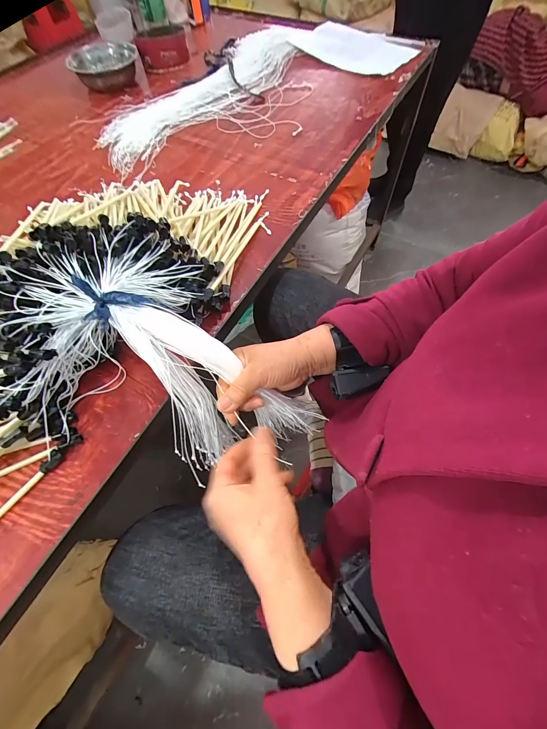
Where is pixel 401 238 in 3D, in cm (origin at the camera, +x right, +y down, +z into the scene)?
(59.2, -58.5, 138.7)

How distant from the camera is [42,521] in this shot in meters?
0.290

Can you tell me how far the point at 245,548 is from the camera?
0.221 metres

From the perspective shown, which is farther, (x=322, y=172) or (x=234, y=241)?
(x=322, y=172)

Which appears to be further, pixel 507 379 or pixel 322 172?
pixel 322 172

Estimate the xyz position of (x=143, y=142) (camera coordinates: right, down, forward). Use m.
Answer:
(-0.256, -0.436, 0.588)

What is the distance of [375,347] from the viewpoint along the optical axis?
1.097ft

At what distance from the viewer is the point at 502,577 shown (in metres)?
0.115

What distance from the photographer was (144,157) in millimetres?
567

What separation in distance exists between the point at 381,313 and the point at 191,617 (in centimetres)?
36.3

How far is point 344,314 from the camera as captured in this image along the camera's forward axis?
0.347 metres

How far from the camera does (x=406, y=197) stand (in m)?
1.406

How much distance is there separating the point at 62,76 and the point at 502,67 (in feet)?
6.400

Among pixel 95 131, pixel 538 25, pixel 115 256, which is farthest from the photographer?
pixel 538 25

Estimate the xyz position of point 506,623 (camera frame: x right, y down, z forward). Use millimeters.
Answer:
(85, 95, 110)

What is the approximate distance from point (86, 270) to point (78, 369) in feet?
0.370

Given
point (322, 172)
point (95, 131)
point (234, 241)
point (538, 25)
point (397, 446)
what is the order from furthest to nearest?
point (538, 25)
point (95, 131)
point (322, 172)
point (234, 241)
point (397, 446)

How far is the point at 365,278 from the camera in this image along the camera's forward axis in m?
1.269

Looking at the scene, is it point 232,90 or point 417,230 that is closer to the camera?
point 232,90

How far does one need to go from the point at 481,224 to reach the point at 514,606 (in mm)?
1773

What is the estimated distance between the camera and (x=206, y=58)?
74.2cm

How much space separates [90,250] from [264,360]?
238 mm

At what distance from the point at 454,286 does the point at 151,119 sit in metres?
0.696
